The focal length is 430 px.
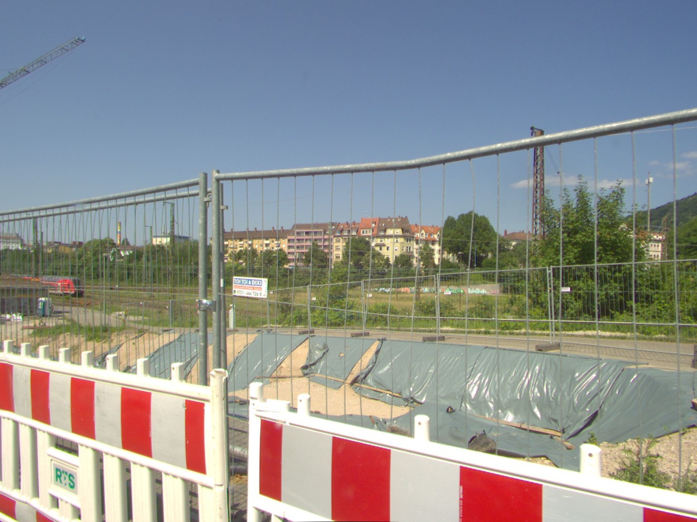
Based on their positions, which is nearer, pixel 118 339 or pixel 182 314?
pixel 118 339

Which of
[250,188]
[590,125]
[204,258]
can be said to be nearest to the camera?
[590,125]

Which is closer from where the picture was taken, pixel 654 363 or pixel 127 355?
pixel 654 363

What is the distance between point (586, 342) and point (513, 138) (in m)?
12.8

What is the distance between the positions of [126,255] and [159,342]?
22.9 metres

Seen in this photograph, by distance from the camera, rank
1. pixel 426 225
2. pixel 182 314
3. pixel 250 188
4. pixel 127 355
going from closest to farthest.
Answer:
pixel 426 225 < pixel 250 188 < pixel 127 355 < pixel 182 314

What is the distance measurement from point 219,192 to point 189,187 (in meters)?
0.16

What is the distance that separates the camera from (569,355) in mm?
9430

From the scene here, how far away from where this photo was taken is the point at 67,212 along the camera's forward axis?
3397mm

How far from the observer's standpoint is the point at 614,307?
48.1ft

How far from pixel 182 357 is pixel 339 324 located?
821 cm

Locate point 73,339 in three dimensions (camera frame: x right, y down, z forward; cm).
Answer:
(-1759, 486, 2701)

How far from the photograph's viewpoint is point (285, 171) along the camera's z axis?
2008mm

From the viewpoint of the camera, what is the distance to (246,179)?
6.84 feet

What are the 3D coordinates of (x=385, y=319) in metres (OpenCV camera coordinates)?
(1.86, 2.85, 21.38)

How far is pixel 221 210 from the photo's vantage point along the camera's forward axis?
222 centimetres

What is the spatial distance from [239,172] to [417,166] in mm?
913

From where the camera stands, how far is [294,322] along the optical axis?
2678 centimetres

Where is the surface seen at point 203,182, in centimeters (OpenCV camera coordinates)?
(-76, -40, 224)

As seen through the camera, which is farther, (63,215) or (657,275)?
(657,275)

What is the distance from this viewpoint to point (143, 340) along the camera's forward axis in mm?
24324

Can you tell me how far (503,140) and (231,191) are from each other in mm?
1303

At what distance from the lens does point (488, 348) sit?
11.0 metres
